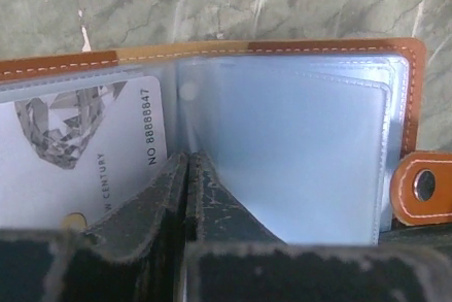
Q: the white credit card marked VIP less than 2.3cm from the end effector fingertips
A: No.
